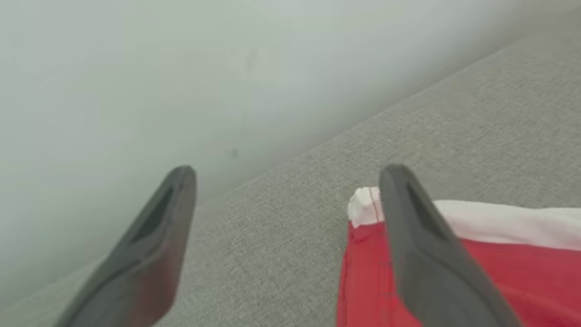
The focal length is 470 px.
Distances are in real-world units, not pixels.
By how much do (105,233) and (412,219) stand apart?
1.185ft

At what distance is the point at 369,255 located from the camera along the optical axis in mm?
236

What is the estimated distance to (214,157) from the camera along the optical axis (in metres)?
0.423

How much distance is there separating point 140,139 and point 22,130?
86mm

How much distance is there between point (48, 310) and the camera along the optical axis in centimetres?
23.3

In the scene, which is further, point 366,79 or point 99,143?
point 366,79

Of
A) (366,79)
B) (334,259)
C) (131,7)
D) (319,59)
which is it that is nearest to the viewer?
(334,259)

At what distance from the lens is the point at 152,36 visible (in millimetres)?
333

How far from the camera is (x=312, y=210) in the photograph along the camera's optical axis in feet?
0.884

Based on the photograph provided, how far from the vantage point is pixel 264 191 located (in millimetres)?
286

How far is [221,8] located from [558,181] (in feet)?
0.851

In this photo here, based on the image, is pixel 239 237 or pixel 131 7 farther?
pixel 131 7

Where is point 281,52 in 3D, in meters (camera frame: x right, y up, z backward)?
(-0.008, 0.097, -0.405)

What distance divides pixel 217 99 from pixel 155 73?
61mm

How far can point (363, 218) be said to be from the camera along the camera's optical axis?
0.257 meters

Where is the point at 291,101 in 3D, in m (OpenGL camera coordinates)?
(0.001, 0.059, -0.443)

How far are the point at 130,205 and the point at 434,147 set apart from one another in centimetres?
25.5

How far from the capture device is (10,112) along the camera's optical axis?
30.3 centimetres

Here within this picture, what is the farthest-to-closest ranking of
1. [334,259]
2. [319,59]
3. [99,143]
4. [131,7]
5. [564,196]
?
[319,59] → [99,143] → [131,7] → [564,196] → [334,259]

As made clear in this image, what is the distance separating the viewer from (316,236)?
0.826ft

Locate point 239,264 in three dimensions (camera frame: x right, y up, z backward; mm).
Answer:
(-26, -52, -239)

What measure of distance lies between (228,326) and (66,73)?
21.0cm

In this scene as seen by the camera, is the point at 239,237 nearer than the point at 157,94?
Yes
